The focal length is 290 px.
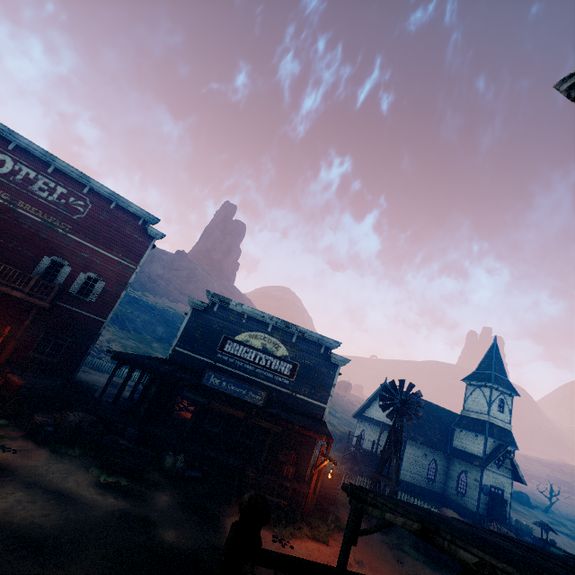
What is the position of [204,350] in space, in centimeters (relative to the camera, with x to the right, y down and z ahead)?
(-499, 380, 1725)

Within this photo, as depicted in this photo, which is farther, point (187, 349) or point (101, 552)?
point (187, 349)

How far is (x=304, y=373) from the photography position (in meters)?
17.7

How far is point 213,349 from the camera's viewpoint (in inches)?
683

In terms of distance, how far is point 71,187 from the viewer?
18.3 m

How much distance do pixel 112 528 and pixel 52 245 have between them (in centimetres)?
1628

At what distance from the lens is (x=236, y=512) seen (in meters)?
11.7

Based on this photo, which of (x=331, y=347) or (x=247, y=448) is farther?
(x=331, y=347)

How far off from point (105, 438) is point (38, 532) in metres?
5.97

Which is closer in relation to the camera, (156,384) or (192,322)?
(156,384)

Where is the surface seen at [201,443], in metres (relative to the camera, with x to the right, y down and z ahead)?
(-4.56, 8.29, 15.29)

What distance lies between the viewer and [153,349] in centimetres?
4500

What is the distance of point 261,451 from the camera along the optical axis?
14578mm

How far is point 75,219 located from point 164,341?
37.6 meters

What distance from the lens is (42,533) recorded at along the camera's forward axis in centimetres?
701

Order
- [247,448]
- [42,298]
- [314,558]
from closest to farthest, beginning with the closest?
[314,558], [247,448], [42,298]

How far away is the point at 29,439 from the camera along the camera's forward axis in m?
11.1

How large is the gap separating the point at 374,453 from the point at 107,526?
2766cm

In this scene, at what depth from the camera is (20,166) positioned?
1691 centimetres

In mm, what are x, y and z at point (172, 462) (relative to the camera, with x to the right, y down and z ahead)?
(-5229, 7978, 13125)

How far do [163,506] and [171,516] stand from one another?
22.4 inches

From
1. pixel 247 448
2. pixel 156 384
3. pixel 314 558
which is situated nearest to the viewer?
pixel 314 558

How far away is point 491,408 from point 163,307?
57.2m
